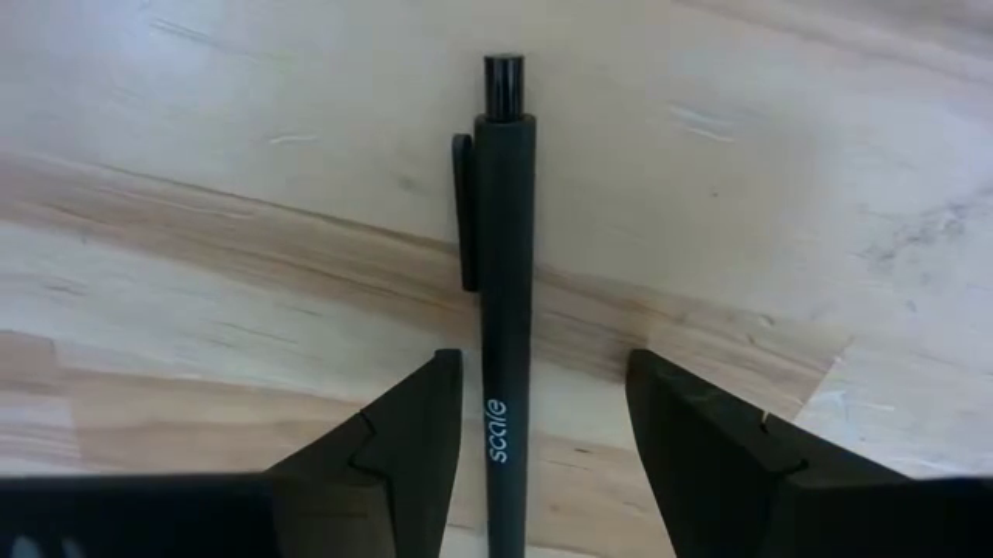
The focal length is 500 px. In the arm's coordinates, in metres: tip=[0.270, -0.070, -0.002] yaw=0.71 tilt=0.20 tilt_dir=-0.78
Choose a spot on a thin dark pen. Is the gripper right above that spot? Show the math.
Thin dark pen: at (508, 279)
Where the gripper would land: (542, 341)
Gap right in the image ≈ -0.009 m
Gap up in the image ≈ 0.022 m
Image right, in the arm's axes = (cos(yaw), sin(yaw)) = (cos(0.71), sin(0.71)) = (0.758, 0.652)
Image up, in the arm's axes = (-sin(yaw), cos(yaw)) = (-0.652, 0.758)
Move = gap right × image right + gap up × image up = -0.009 × (0.758, 0.652) + 0.022 × (-0.652, 0.758) = (-0.021, 0.011) m
Target = tip + move = (0.270, -0.070) + (-0.021, 0.011) = (0.249, -0.059) m
Distance to move = √((-0.021)² + 0.011²) = 0.024 m
Lined up (within 0.02 m)? 0.024 ≥ 0.02, so no
